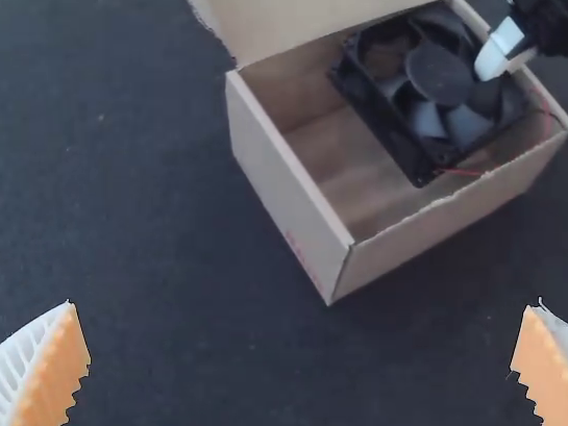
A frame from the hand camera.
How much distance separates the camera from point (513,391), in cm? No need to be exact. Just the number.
33
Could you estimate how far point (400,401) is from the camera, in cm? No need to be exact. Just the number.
32
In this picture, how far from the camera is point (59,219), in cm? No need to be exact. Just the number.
37
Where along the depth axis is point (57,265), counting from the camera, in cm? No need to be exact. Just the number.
35
